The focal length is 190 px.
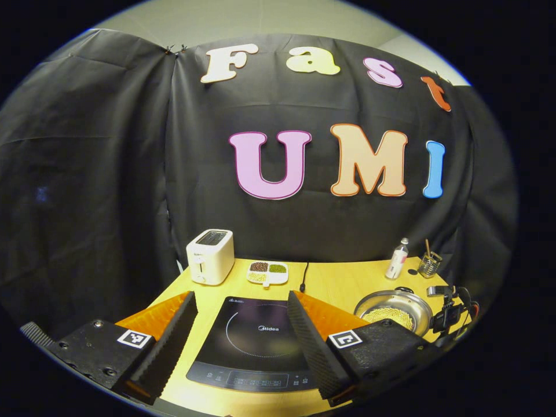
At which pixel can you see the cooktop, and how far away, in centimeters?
[254,344], 29.8 centimeters

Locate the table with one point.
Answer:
(335, 281)

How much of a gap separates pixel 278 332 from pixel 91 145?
31.91 inches

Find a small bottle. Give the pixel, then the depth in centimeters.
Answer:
(397, 259), 55.8 centimeters

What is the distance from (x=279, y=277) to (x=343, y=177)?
0.47 m

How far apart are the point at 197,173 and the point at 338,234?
663mm

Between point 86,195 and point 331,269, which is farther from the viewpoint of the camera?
point 331,269

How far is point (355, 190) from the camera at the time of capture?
2.170 feet

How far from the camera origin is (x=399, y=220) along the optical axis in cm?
67.4

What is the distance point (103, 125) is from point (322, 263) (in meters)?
1.04

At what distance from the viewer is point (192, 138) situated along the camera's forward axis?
697mm

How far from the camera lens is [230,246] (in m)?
0.70

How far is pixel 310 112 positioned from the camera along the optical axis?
0.61 m

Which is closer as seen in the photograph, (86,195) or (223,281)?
(86,195)

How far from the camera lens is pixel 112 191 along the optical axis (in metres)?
0.45

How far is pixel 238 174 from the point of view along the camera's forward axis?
716 millimetres

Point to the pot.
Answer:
(393, 313)

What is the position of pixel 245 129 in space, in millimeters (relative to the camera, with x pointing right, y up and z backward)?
(-114, 356, -664)

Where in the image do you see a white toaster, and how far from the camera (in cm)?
(209, 256), 55.9 cm

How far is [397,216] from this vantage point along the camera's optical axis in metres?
0.67

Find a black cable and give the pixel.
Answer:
(302, 285)

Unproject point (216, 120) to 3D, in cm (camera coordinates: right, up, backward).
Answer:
(-24.2, 42.9, -67.0)

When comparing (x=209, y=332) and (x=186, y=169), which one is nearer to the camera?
(x=209, y=332)
